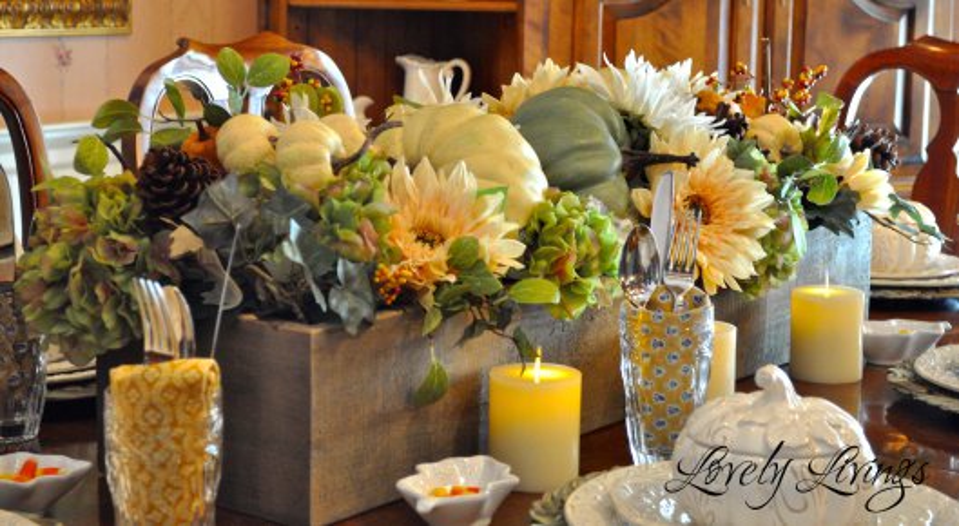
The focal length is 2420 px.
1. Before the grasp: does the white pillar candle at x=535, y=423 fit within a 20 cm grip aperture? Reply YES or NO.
YES
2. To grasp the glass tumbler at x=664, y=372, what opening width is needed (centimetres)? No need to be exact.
Something like 8 cm.
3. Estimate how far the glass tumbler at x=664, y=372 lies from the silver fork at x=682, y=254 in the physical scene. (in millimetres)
About 120 mm, straight-line.
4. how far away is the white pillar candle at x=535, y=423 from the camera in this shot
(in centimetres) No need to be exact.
It's 202 cm away.
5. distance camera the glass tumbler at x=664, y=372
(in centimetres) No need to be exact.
The glass tumbler at x=664, y=372 sits about 206 cm away.
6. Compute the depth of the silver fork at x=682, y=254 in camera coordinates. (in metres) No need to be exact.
2.12 m, roughly.
